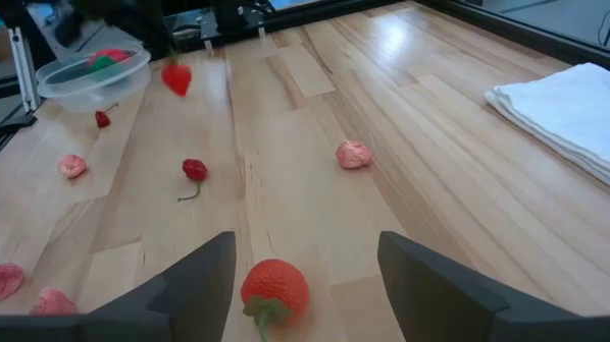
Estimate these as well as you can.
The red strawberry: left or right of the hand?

left

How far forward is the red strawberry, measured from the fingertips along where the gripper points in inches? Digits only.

2.3

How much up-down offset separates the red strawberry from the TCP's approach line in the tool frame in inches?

down 2.5

